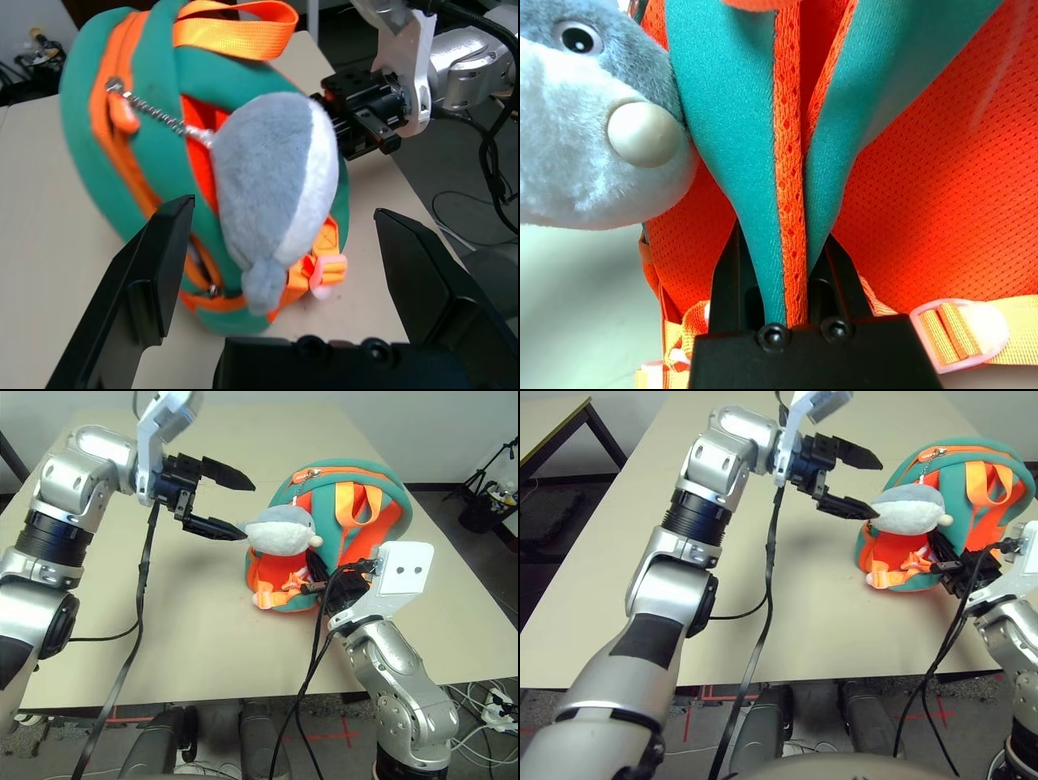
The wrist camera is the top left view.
Find the distance between the backpack at pixel x=98, y=122 and the camera. In millimeters, please.
=> 158 mm.
In this photo, does the spot at x=246, y=95 lie less than 300 mm from the point the shot was taken from?
=> Yep.
Along the viewing direction, how far away is the spot at x=261, y=64? In millimeters, please.
=> 192 mm.
Say the depth of the spot at x=473, y=305. In millimeters, please.
=> 75 mm.
The spot at x=463, y=323 — depth? In millimeters, please.
=> 78 mm.
camera to the spot at x=455, y=314 distance pls
In millimeters, please.
=> 78 mm.
What is the direct line distance between the spot at x=257, y=89 and the backpack at pixel x=98, y=122? In millimeters, please.
=> 87 mm.
Give me the range from the camera to the spot at x=257, y=89. In millimeters, please.
=> 184 mm.
